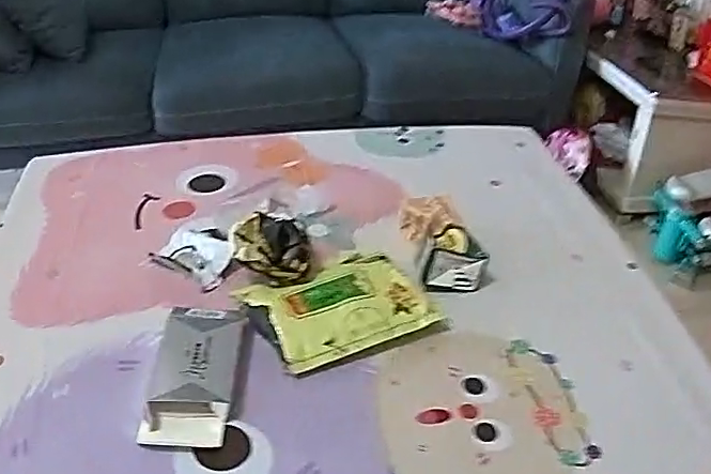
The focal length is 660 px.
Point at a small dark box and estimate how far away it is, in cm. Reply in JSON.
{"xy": [452, 265], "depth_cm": 58.9}
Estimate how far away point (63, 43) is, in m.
1.884
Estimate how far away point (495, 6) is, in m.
2.074
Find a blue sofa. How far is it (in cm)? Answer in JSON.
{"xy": [244, 13], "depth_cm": 229.5}
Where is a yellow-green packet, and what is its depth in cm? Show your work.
Location: (345, 311)
Opposite edges: (272, 332), (418, 285)
Apparent size = sqrt((418 - 272)^2 + (332 - 285)^2) = 153 px
Real size ≈ 13.4 cm
Distance = focal length * real size / apparent size = 660 * 13.4 / 153 = 57.8 cm
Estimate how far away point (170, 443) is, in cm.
45.5
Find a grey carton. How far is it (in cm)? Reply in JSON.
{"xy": [195, 379], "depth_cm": 48.8}
